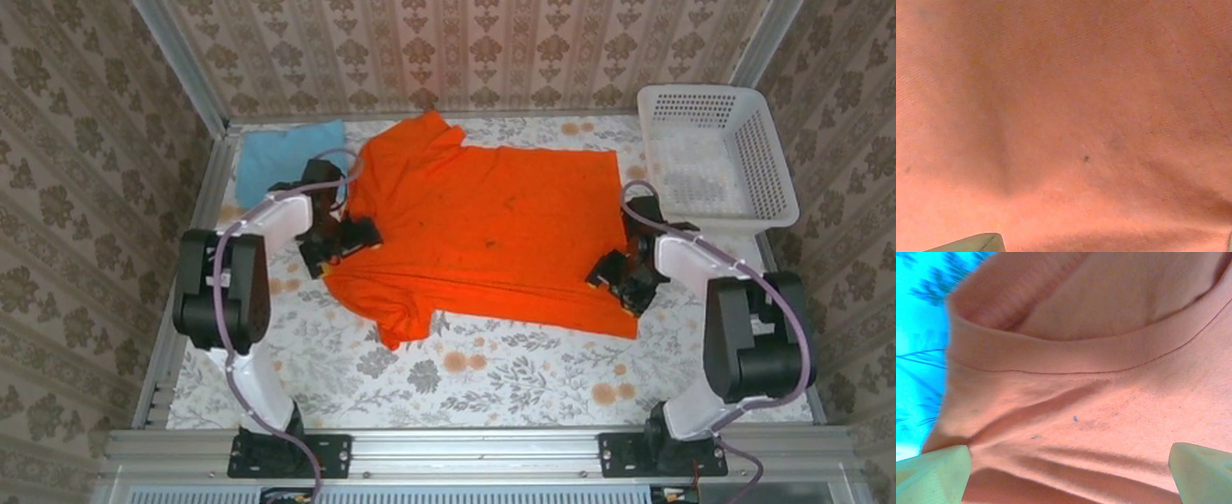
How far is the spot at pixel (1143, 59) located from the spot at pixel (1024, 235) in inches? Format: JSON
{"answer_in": 2.7}

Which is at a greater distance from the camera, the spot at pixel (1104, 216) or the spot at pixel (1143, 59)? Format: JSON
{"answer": "spot at pixel (1104, 216)"}

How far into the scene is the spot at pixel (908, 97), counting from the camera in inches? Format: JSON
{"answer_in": 4.2}

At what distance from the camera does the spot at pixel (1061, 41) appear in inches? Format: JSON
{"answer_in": 3.3}

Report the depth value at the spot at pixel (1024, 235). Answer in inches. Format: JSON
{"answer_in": 4.6}

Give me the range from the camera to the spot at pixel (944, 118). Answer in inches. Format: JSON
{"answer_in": 4.2}

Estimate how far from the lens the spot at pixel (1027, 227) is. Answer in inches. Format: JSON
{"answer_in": 4.5}

